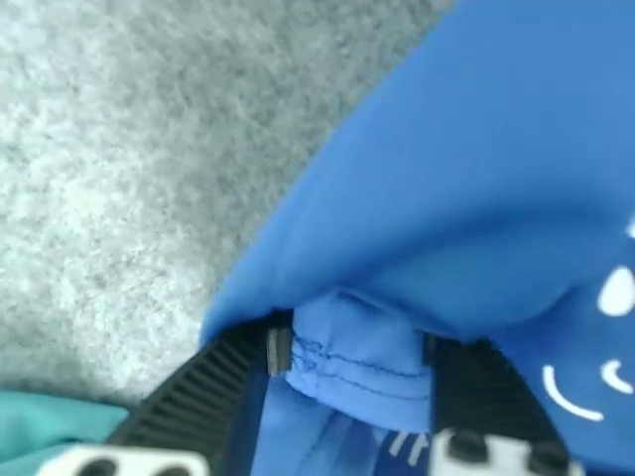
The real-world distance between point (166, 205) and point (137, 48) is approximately 4cm.
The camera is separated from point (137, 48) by 10cm.
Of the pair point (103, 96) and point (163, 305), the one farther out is point (163, 305).
